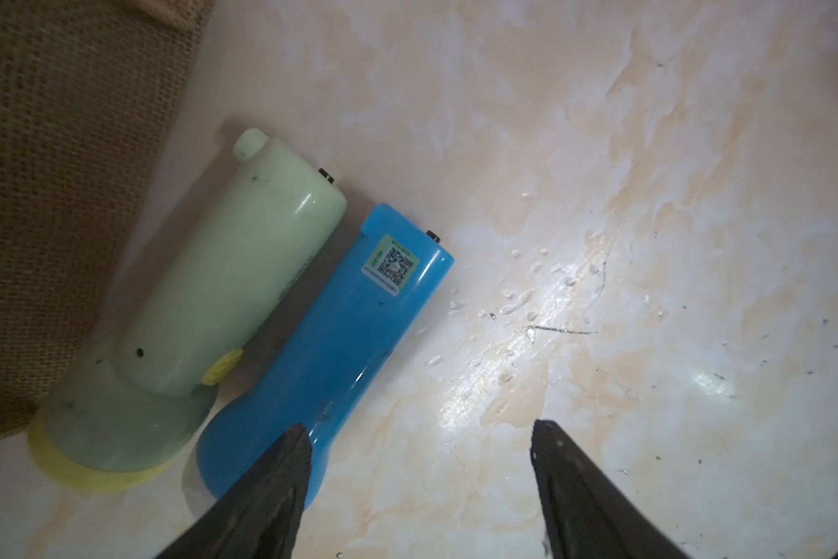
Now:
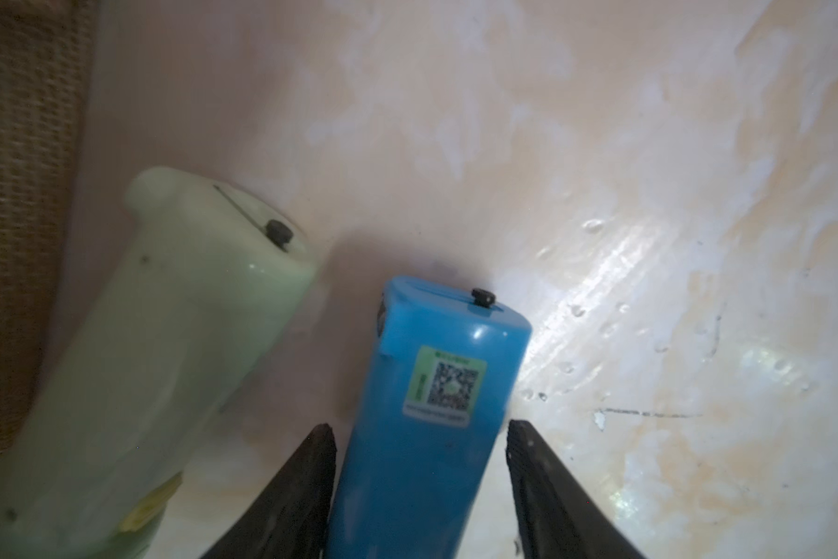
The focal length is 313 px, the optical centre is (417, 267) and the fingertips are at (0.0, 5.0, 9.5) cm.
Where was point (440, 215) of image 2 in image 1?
[427, 182]
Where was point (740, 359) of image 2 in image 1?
[620, 293]
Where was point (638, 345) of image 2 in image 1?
[554, 280]
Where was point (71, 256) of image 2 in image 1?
[156, 193]
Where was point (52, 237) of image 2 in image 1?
[146, 178]
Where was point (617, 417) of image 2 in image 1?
[543, 333]
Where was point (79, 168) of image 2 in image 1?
[172, 130]
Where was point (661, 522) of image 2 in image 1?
[574, 415]
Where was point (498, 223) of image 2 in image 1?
[464, 190]
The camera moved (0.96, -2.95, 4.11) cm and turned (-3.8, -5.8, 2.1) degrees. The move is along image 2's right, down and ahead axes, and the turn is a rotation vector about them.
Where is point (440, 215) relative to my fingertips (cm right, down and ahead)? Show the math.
Same point in image 1: (427, 182)
Lens distortion: small
Without the rotation = (427, 182) rotated by (3.8, 5.8, -2.1) degrees = (456, 158)
Parallax in y = 158 - 215 = -57 px
Pixels from centre = 158 - 267 = -109 px
Depth = (focal length * move down - pixels from centre * move ahead) / parallax = (313 * (-2.95) - (-109) * 4.11) / (-57) = (-923.35 - (-447.99)) / (-57) = -475.36 / (-57) = 8.3 cm
Right of the camera = (x - centre x) * depth / focal length = (440 - 417) * 8.3 / 313 = 0.6 cm
Down from the camera = (y - centre y) * depth / focal length = (215 - 267) * 8.3 / 313 = -1.4 cm
From the fingertips = (right, down, depth) - fingertips = (0.6, -1.4, 8.3) - (0.0, 5.0, 9.5) = (0.6, -6.4, -1.2) cm
Would closing now pinch that exact spot? no
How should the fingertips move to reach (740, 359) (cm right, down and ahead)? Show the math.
Same point in image 1: (620, 293)
Lens distortion: small
Without the rotation = (620, 293) rotated by (3.8, 5.8, -2.1) degrees = (668, 265)
Parallax in y = 265 - 359 = -94 px
Pixels from centre = 265 - 267 = -2 px
Depth = (focal length * move down - pixels from centre * move ahead) / parallax = (313 * (-2.95) - (-2) * 4.11) / (-94) = (-923.35 - (-8.22)) / (-94) = -915.13 / (-94) = 9.7 cm
Right of the camera: about 10.1 cm
Down from the camera: about 2.7 cm
From the fingertips = (right, down, depth) - fingertips = (10.1, 2.7, 9.7) - (0.0, 5.0, 9.5) = (10.1, -2.3, 0.2) cm
Would closing now pinch that exact spot? no
